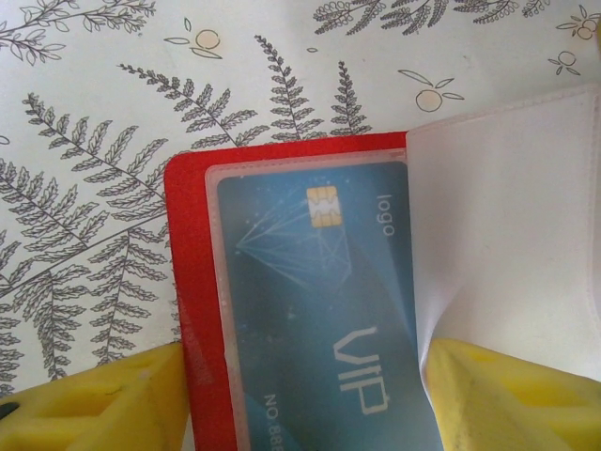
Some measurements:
- Using depth, how far is the blue card at column 318, row 310 from the point at column 343, row 418?
- 2.6 cm
- Need depth of the blue card at column 318, row 310 from the camera.
- 9.0 cm
- From where this photo was taken, how far away is the point at column 131, row 340?
- 9.7 cm
- Is the point at column 406, row 339 in excess of 6 cm from the lens? Answer yes or no.
- yes
